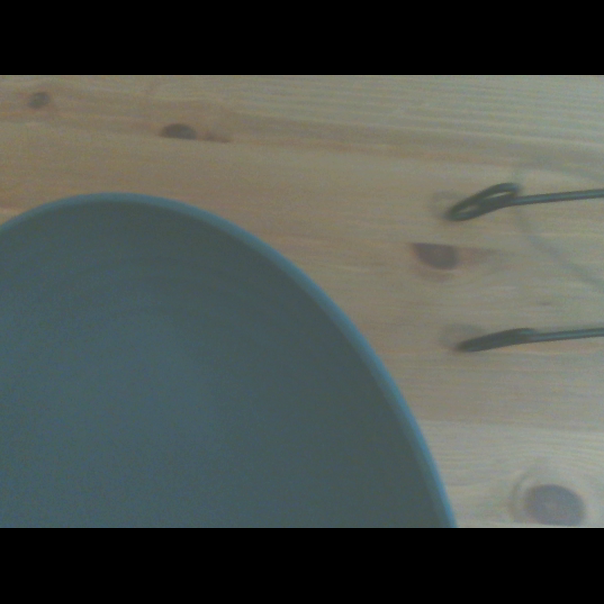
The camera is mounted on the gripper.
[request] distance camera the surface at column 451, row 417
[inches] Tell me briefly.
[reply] Looks like 13.1 inches.
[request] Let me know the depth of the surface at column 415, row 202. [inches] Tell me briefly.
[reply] Looks like 14.3 inches.
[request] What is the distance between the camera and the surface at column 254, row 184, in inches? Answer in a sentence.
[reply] The depth is 14.3 inches.
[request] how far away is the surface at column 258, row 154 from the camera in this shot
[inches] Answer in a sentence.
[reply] The camera is 14.4 inches from the surface at column 258, row 154.
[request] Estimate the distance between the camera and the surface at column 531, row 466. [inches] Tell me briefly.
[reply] Roughly 12.9 inches.
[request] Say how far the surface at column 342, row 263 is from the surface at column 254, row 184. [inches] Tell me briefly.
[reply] 2.5 inches
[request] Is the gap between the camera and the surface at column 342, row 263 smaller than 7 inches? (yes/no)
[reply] No
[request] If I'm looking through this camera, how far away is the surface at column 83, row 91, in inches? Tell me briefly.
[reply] Close to 14.6 inches.
